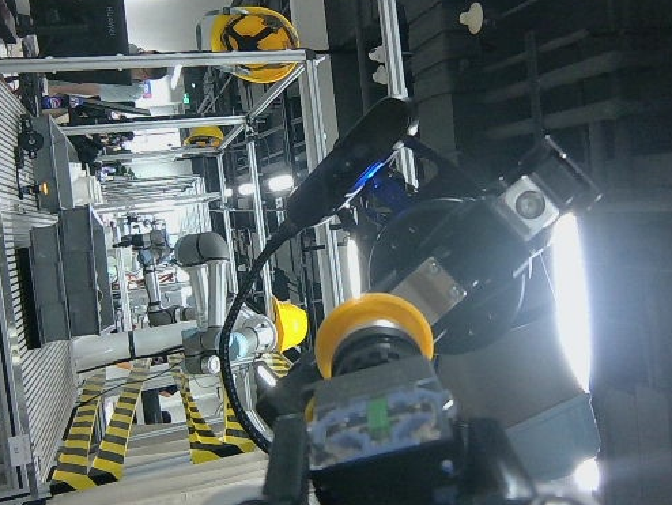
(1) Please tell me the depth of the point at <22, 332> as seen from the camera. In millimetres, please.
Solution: 1795 millimetres.
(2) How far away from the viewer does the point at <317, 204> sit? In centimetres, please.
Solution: 37 centimetres.
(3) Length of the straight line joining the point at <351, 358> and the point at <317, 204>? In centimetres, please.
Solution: 17 centimetres.
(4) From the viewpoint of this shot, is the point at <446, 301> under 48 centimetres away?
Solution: Yes.
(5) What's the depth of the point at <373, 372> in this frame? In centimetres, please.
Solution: 17 centimetres.
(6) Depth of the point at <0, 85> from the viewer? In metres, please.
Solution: 1.81 metres.
